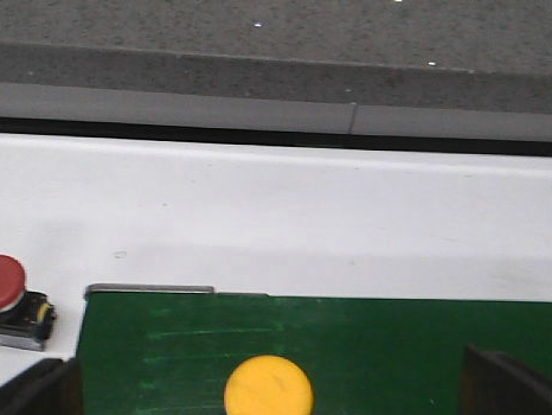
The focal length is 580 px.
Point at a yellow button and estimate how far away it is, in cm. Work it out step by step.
Pixel: (267, 391)
Edges: (224, 399), (312, 399)
Size in the image = 312 - 224 = 88 px
Actual size ≈ 4.1 cm
Distance = focal length * actual size / size in the image = 580 * 4.1 / 88 = 27.0 cm
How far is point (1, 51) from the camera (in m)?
0.429
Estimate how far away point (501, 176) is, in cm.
49.8
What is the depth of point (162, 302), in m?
0.351
